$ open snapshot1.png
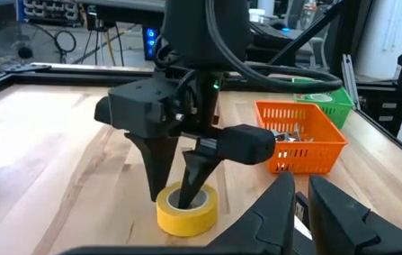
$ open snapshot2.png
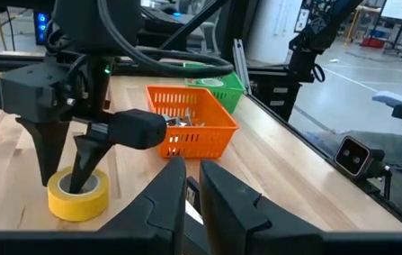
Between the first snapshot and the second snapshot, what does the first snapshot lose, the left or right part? Right.
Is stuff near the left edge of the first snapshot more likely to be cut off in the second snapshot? Yes.
